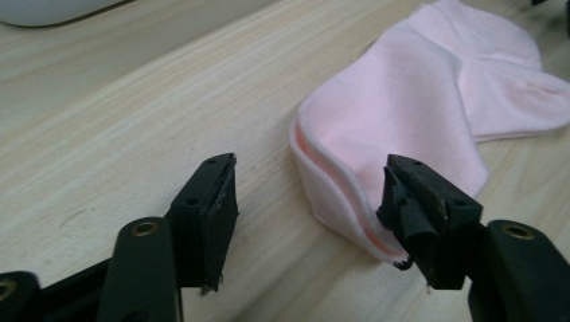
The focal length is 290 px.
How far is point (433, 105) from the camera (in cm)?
12.6
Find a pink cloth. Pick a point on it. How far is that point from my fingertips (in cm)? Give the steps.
Where the fingertips would meet: pixel (309, 180), depth ≈ 11.4 cm
Pink cloth: pixel (448, 89), depth ≈ 12.6 cm
Ahead = object depth − fingertip depth = 12.6 − 11.4 = 1.2 cm
Right of the fingertips ≈ 6.1 cm
Down from the fingertips ≈ -3.9 cm
Straight-line distance = √(ahead² + right² + down²) = √(1.2² + 6.1² + (-3.9)²) = 7.3 cm
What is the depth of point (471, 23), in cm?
17.4
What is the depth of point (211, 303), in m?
0.101
